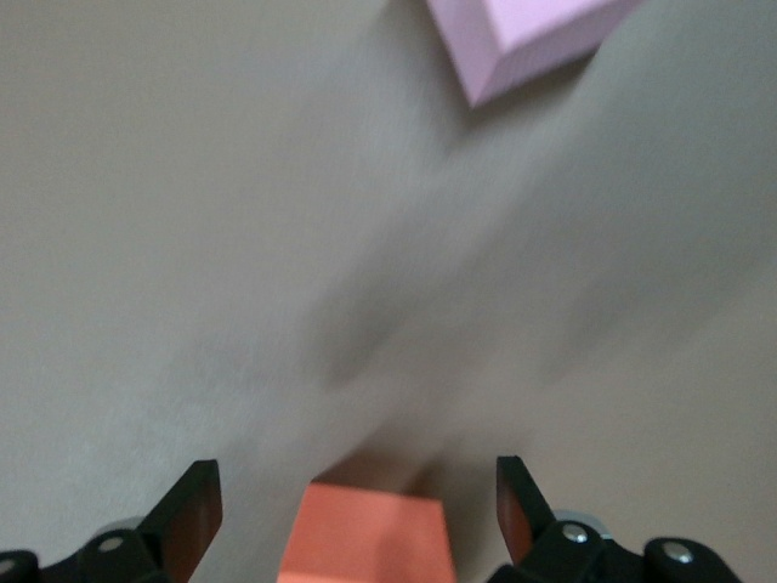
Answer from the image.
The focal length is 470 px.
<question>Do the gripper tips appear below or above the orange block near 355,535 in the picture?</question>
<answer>The gripper tips appear above the orange block near 355,535 in the picture.</answer>
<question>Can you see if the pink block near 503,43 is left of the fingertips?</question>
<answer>nope</answer>
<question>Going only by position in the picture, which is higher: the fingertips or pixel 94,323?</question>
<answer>In the picture, pixel 94,323 appears higher than the fingertips.</answer>
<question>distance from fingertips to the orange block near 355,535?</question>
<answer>Something like 37 mm.</answer>
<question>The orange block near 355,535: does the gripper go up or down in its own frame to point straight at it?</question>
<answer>The gripper should go down.</answer>
